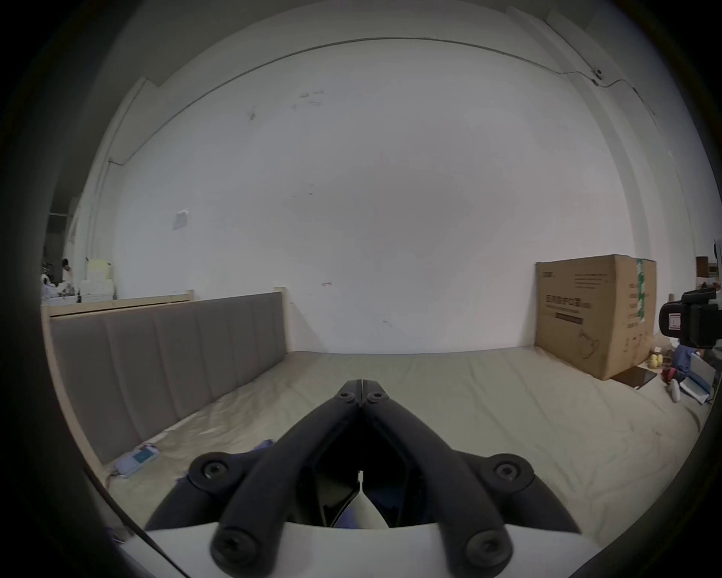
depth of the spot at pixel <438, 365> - 894 mm
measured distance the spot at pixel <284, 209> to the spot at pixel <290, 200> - 68 mm
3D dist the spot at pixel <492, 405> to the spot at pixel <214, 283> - 1677 mm
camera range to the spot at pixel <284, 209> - 1178 mm
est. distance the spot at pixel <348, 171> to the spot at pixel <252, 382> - 1183 mm
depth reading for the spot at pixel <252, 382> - 745 mm
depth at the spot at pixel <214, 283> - 1274 mm
